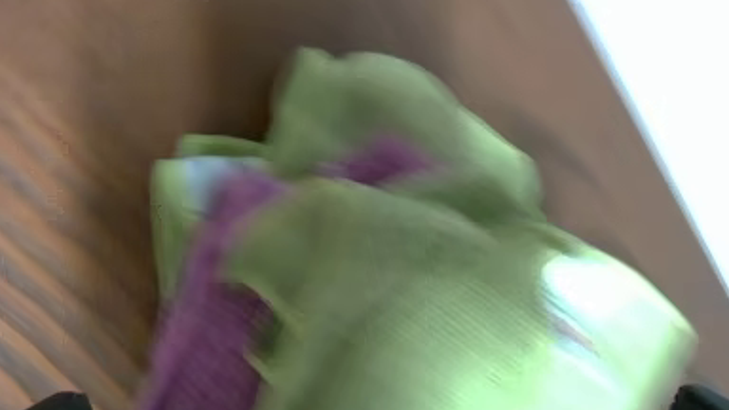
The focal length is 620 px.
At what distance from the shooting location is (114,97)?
8.62 inches

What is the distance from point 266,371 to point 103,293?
0.242 feet

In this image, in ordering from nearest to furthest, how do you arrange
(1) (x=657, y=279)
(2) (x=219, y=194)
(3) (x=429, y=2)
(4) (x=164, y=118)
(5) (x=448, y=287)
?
(5) (x=448, y=287) < (2) (x=219, y=194) < (4) (x=164, y=118) < (3) (x=429, y=2) < (1) (x=657, y=279)

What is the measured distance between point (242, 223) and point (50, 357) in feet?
0.269

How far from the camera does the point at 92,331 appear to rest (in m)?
0.212

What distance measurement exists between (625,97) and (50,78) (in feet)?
1.167

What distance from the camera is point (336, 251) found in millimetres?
173

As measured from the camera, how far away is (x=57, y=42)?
0.209 meters

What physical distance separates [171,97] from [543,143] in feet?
0.725

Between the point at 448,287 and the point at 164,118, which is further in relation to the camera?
the point at 164,118

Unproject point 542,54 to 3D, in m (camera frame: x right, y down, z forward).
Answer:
(0.106, -0.090, 0.365)

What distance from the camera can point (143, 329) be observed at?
22.2cm

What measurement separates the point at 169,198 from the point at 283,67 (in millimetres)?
81

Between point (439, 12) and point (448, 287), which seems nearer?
point (448, 287)

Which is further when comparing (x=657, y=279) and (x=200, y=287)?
(x=657, y=279)

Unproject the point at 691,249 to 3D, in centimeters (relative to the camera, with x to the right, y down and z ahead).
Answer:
(24.9, 3.4, 46.6)

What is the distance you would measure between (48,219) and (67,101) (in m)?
0.041

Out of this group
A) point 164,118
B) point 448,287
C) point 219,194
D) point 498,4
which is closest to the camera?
point 448,287

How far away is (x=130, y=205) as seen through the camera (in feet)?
0.726

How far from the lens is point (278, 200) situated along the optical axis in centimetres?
19.1

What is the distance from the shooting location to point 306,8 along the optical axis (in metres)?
0.268

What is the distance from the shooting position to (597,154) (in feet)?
1.295

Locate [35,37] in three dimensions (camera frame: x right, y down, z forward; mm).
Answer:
(-110, -56, 204)
